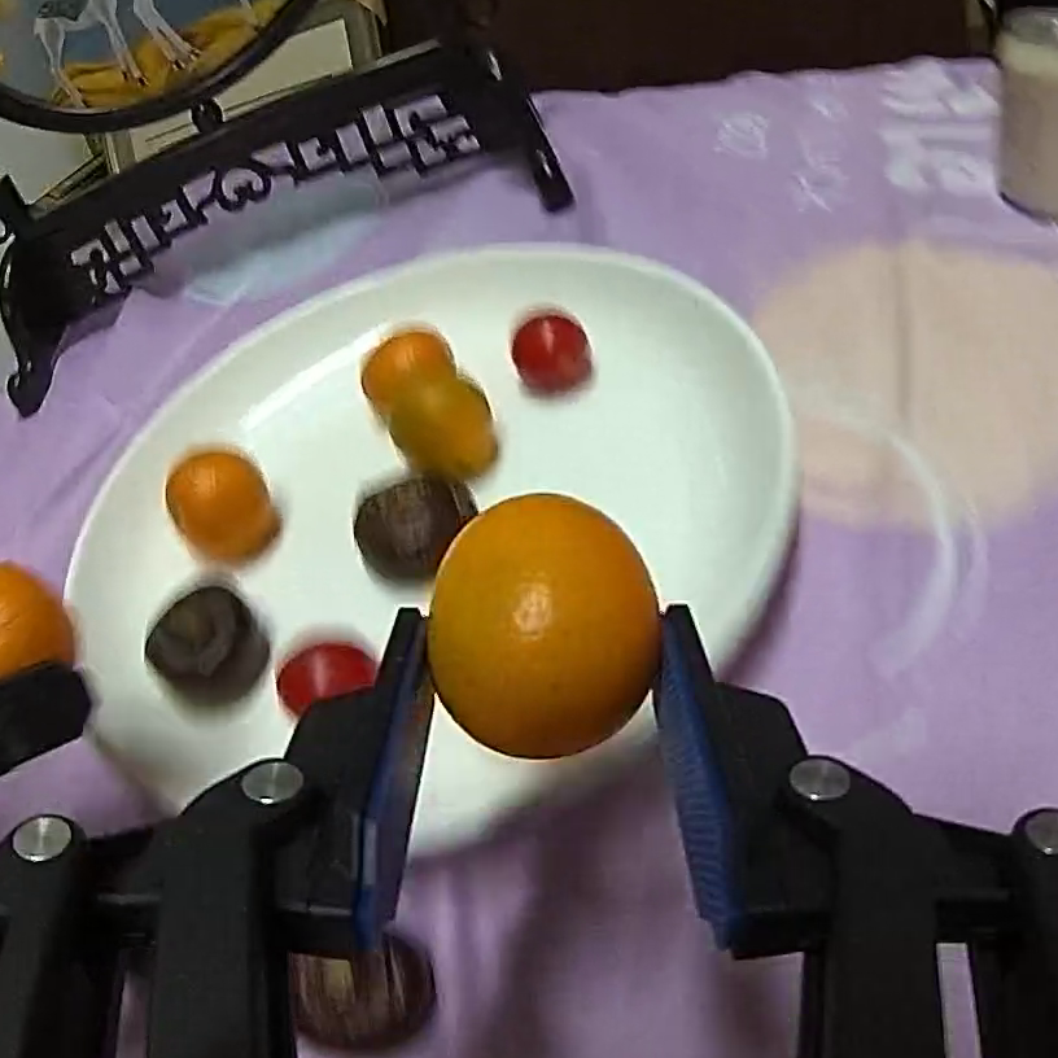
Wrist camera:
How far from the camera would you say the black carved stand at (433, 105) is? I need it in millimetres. 464
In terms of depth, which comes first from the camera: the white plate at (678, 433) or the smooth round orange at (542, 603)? smooth round orange
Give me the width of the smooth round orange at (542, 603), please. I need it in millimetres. 34
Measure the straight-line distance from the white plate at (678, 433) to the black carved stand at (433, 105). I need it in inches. 12.1
